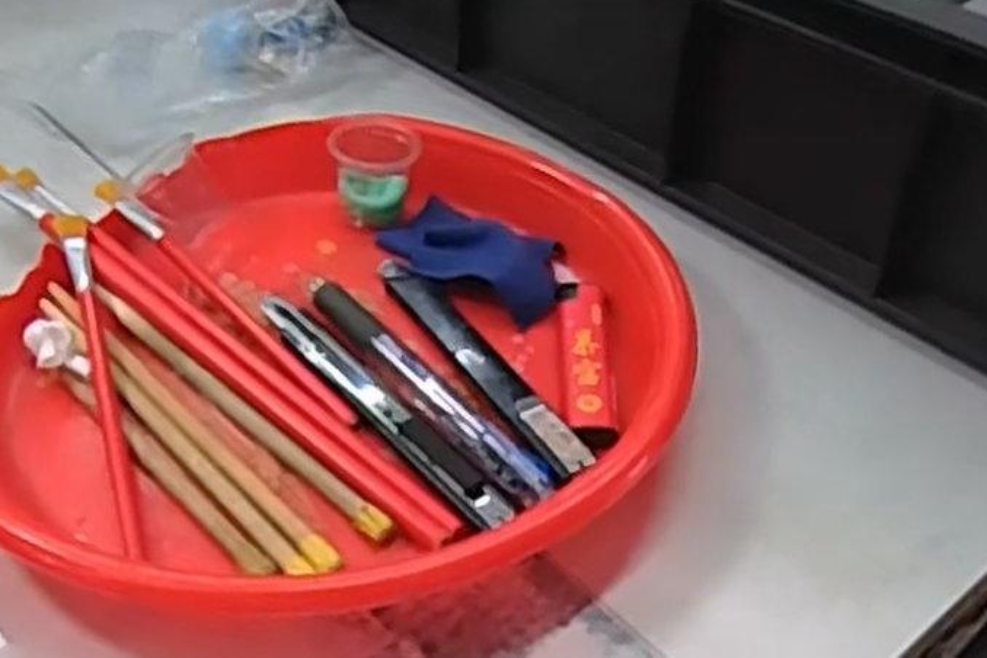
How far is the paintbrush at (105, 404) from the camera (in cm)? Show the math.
Edges: (66, 215), (143, 555)
Physical size across the view: about 11.9 cm
Apparent size = sqrt((143 - 66)^2 + (555 - 215)^2) = 349 px
Focal length: about 1150 px
Depth = focal length * physical size / apparent size = 1150 * 11.9 / 349 = 39.2 cm
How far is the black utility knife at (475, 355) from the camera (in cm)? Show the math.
Edges: (385, 260), (581, 471)
Physical size across the view: about 10.2 cm
Apparent size = sqrt((581 - 385)^2 + (471 - 260)^2) = 288 px
Depth = focal length * physical size / apparent size = 1150 * 10.2 / 288 = 40.7 cm
